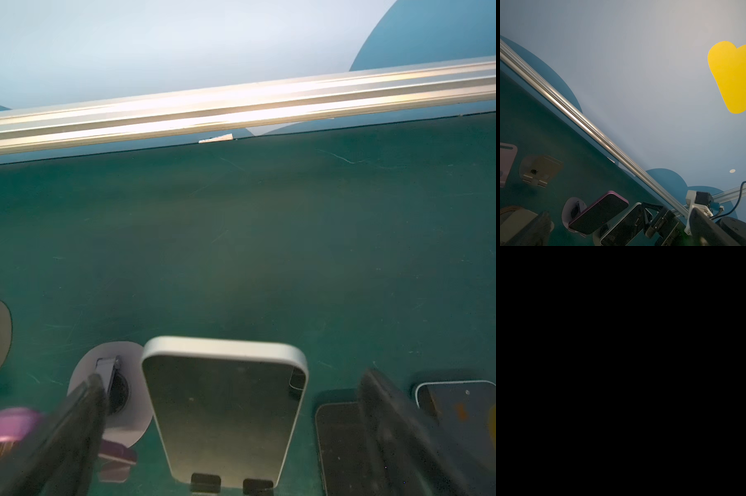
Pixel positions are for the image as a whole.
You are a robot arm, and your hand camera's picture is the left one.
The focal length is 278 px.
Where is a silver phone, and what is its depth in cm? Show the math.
Location: (214, 429)
Endpoints: (153, 413), (296, 421)
Apparent size = sqrt((296 - 153)^2 + (421 - 413)^2) = 143 px
Physical size: about 7.1 cm
Depth = focal length * physical size / apparent size = 278 * 7.1 / 143 = 13.8 cm
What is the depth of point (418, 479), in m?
0.08
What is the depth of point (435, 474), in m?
0.06
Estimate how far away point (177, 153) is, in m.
0.38
